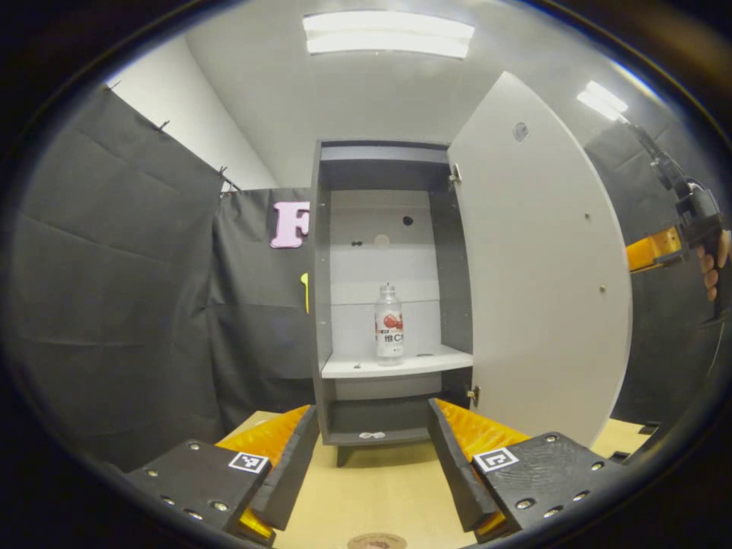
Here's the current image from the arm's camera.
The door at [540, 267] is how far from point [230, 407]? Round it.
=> 149 centimeters
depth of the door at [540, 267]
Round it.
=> 30 centimeters
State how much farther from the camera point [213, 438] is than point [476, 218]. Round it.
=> 30 centimeters
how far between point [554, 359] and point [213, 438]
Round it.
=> 144 centimeters
